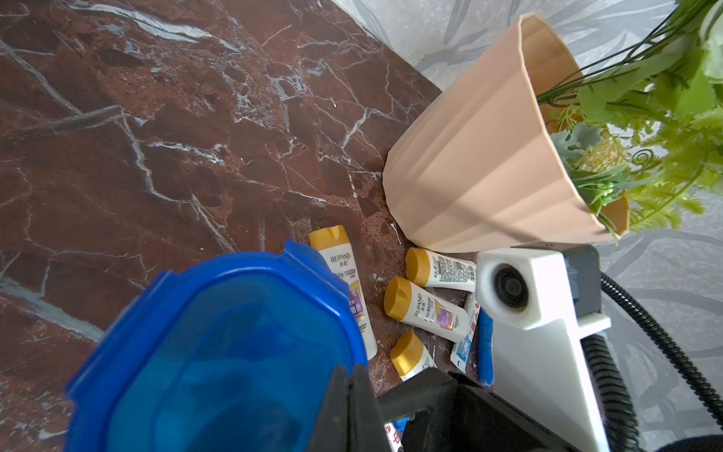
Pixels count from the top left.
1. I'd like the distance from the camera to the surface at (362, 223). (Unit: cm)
31.6 cm
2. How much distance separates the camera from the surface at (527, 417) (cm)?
14.3 cm
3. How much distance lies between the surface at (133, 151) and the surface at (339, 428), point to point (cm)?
23.7 cm
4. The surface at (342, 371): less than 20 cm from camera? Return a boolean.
true
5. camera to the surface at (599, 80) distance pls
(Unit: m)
0.232 m
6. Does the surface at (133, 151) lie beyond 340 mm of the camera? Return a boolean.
false
